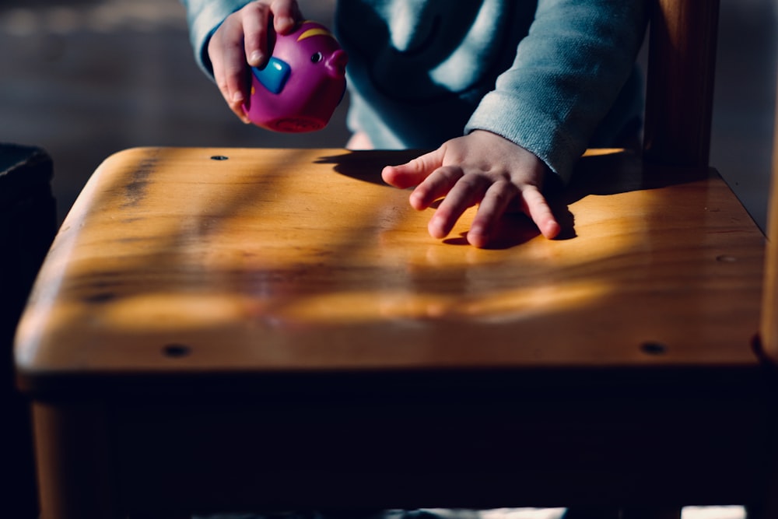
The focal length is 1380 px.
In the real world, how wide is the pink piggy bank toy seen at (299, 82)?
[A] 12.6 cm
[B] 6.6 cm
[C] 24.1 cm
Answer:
[B] 6.6 cm
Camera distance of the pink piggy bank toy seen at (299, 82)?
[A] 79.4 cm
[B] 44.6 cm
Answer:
[A] 79.4 cm
